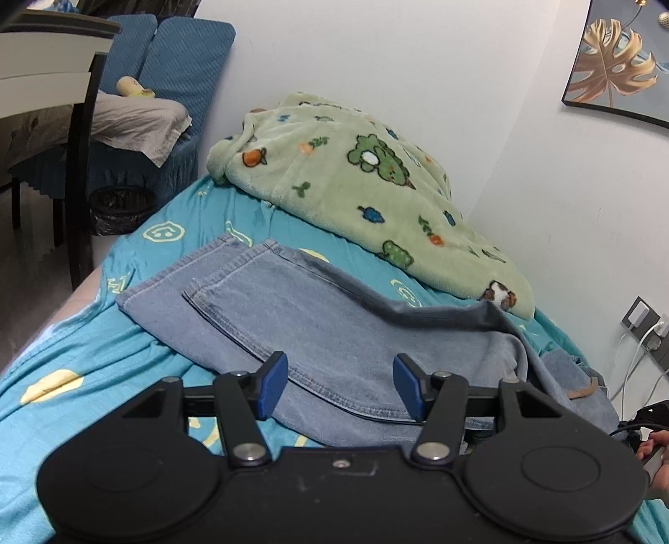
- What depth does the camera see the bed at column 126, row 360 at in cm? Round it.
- 23 centimeters
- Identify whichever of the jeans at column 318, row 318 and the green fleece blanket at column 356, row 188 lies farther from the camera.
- The green fleece blanket
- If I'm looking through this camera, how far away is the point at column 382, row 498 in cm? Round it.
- 5 centimeters
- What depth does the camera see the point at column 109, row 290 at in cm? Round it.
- 28 centimeters
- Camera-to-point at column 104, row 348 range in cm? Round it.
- 22 centimeters
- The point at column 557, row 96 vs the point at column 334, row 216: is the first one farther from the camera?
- Yes
